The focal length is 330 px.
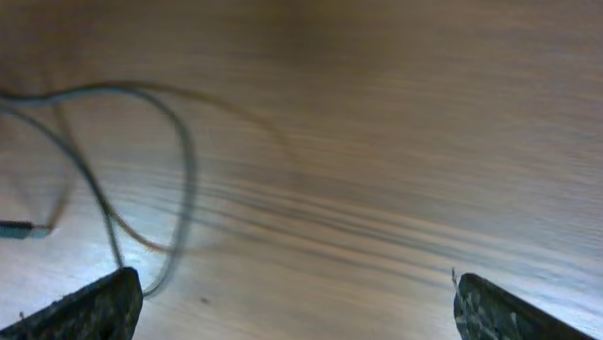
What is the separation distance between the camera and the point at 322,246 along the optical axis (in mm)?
203

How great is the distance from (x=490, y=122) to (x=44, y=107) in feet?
1.00

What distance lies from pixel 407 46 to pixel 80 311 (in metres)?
0.17

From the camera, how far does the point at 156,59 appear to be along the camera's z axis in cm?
21.6

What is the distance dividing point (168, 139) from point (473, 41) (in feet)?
0.63

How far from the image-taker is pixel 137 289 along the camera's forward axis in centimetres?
9.3

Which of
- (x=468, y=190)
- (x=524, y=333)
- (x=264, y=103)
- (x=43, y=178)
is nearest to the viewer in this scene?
(x=524, y=333)

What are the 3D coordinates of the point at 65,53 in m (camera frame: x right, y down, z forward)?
(-0.172, -0.085, 0.236)

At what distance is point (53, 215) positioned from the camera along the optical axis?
10.34 inches

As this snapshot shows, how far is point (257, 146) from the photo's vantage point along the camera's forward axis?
0.20m

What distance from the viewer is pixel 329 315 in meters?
0.21

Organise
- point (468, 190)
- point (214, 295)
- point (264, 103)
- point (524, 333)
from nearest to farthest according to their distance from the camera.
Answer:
point (524, 333)
point (468, 190)
point (264, 103)
point (214, 295)

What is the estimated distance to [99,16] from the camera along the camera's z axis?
0.22 m

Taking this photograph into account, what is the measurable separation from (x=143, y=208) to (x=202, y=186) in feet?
0.17

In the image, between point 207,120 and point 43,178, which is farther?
point 43,178

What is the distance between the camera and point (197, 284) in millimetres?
233

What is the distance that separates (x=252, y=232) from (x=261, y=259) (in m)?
0.02

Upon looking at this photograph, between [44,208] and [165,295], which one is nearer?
[165,295]

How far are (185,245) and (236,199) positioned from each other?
54 mm

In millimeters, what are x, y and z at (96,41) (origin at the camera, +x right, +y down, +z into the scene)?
(-143, -90, 227)

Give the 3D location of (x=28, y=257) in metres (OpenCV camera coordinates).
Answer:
(-0.232, 0.074, 0.277)

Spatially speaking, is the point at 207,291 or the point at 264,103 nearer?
the point at 264,103

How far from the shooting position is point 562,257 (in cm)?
16.8
